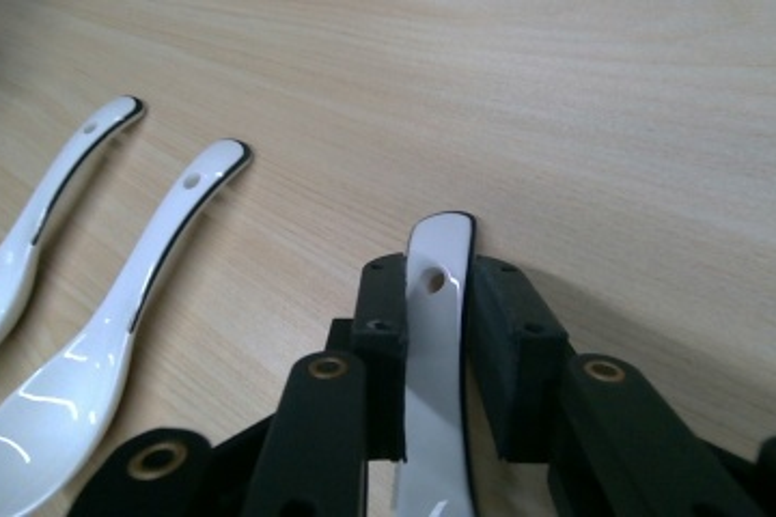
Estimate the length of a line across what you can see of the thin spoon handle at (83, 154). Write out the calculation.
True size ≈ 7.1 cm
Edge pixels: (13, 240), (130, 97)
Size in pixels = √((130 - 13)² + (240 - 97)²) = 185 px
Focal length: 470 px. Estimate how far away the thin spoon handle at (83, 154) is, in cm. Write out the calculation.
Distance from the camera = focal length · true size / size in pixels = 470 · 7.1 / 185 = 18.0 cm
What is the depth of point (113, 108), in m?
0.184
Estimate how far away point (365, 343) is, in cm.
7.3
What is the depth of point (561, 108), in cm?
11.7
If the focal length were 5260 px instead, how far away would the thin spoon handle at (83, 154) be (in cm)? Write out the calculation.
Distance from the camera = focal length · true size / size in pixels = 5260 · 7.1 / 185 = 201.9 cm
